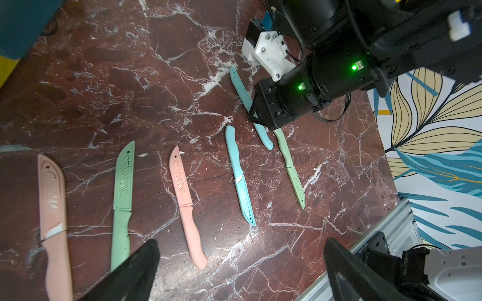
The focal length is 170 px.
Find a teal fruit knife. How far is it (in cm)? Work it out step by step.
Location: (240, 181)
Edges: (227, 125), (249, 223)
Size in the image = sqrt((249 - 227)^2 + (223 - 125)^2) = 100 px
True size ≈ 16.5 cm
Depth = focal length * true size / size in the image = 170 * 16.5 / 100 = 28.1 cm
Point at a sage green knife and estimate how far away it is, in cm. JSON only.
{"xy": [290, 167], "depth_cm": 35.3}
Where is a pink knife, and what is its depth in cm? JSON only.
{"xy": [176, 168], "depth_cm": 25.2}
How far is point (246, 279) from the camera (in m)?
0.28
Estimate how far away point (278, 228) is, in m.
0.32
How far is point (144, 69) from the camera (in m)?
0.26
